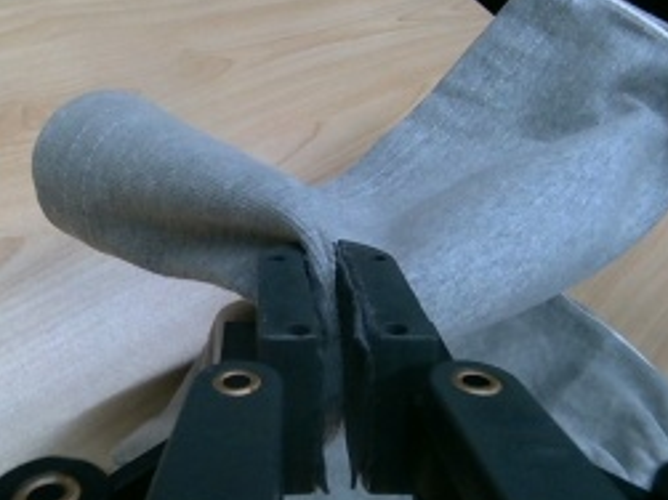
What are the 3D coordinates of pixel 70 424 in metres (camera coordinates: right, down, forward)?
(-0.089, 0.059, 0.186)

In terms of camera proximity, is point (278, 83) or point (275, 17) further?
point (275, 17)

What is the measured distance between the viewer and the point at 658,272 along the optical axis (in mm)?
399

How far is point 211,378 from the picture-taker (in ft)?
0.230

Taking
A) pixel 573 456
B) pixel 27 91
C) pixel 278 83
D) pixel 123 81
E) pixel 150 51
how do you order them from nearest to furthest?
1. pixel 573 456
2. pixel 27 91
3. pixel 123 81
4. pixel 150 51
5. pixel 278 83

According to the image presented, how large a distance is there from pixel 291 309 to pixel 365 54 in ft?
1.161

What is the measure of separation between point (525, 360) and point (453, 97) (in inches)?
5.24

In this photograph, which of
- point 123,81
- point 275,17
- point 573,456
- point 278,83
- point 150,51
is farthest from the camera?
point 275,17

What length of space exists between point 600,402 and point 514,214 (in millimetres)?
161

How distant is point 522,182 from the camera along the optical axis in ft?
0.572

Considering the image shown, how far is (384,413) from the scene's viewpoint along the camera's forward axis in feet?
0.260

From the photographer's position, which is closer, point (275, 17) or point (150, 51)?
point (150, 51)

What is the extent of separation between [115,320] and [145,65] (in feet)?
0.515

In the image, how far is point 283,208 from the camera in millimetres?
101

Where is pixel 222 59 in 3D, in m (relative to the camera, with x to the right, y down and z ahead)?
(-0.066, -0.112, 0.335)

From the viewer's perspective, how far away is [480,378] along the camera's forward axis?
0.247ft

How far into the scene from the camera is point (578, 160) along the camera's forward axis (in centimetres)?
18.6

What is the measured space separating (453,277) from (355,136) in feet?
0.713

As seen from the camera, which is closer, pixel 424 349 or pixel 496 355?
pixel 424 349

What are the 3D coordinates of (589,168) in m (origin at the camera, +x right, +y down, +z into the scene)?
(0.077, -0.025, 0.186)

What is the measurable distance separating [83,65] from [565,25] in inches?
8.69

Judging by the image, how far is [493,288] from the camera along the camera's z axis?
5.99 inches

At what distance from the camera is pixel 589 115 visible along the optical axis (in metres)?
0.212
